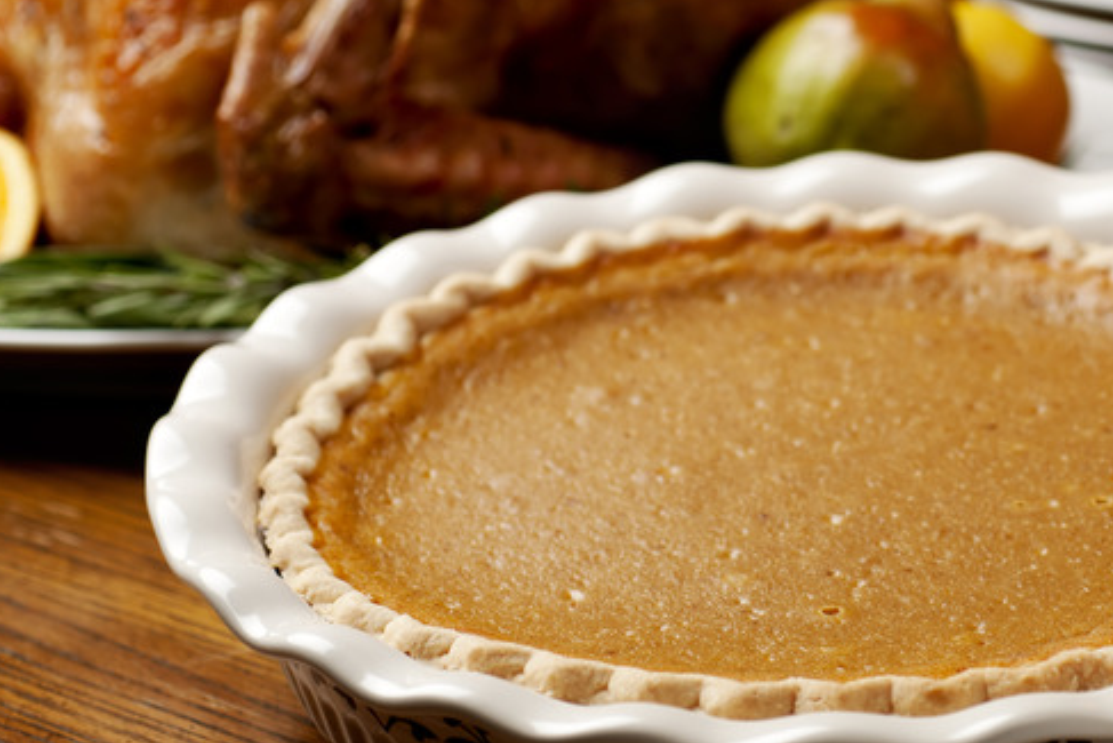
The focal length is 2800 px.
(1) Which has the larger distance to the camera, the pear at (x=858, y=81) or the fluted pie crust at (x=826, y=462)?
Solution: The pear is further away.
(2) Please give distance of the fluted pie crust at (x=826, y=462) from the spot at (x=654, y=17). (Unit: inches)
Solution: Just about 9.7 in.
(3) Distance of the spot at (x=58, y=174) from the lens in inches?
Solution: Somewhere near 33.2 in.
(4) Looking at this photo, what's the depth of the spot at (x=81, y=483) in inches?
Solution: I'd say 29.6 in.
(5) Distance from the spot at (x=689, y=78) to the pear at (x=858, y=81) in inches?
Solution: Estimated: 2.5 in.
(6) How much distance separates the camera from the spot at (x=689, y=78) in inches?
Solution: Roughly 34.9 in from the viewpoint.
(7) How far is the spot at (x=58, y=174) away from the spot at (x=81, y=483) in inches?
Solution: Best guess: 5.1 in.
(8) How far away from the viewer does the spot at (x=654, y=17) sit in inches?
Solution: Maybe 34.1 in.
